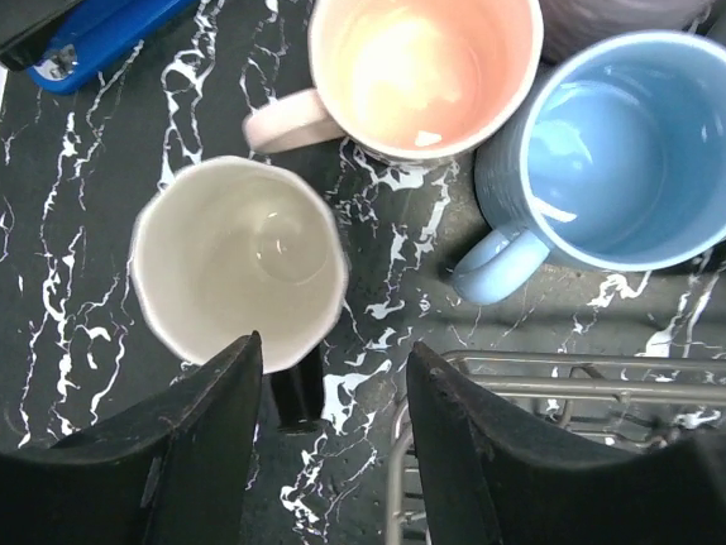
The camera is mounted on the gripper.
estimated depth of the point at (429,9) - 245 mm
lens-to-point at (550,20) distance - 230 mm
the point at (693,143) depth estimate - 224 mm
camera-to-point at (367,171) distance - 286 mm
